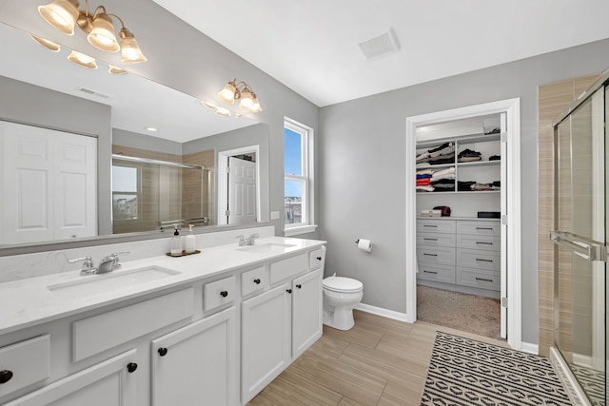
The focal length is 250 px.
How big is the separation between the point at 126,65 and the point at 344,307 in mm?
2527

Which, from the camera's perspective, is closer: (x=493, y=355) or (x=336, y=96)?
(x=493, y=355)

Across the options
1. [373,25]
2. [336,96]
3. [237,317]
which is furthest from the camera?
[336,96]

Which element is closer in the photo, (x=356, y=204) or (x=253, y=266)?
(x=253, y=266)

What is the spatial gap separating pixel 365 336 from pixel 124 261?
206 centimetres

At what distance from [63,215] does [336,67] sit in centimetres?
226

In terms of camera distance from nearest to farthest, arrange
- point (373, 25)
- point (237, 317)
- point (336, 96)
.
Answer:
1. point (237, 317)
2. point (373, 25)
3. point (336, 96)

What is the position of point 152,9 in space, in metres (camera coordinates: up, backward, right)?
(1.19, -1.56, -0.93)

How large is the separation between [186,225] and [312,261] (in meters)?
1.01

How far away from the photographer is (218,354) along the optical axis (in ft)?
4.33

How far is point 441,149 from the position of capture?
371 centimetres

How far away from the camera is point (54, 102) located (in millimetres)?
1216

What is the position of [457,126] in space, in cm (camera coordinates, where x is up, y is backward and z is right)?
(111, -368, 222)

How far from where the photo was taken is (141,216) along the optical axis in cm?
154

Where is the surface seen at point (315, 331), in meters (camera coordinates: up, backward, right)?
(-1.12, -2.20, 0.10)

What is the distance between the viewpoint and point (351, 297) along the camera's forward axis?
2404 millimetres

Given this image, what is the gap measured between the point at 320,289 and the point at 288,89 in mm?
2065

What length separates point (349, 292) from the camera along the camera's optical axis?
240 centimetres

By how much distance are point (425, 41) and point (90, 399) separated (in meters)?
2.78

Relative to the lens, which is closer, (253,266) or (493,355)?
(253,266)

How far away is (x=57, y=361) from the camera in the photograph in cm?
81

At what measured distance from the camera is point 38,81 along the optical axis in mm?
1172

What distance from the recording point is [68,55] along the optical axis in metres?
1.25
